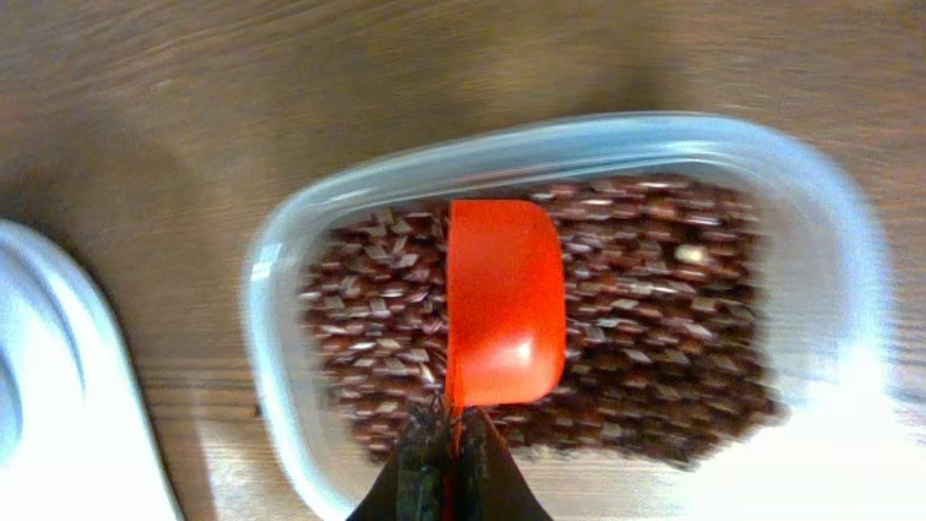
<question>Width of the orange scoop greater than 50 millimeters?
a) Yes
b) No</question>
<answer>b</answer>
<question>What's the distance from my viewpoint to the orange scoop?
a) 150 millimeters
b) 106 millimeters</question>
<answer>b</answer>
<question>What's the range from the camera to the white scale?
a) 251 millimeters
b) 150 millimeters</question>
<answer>a</answer>
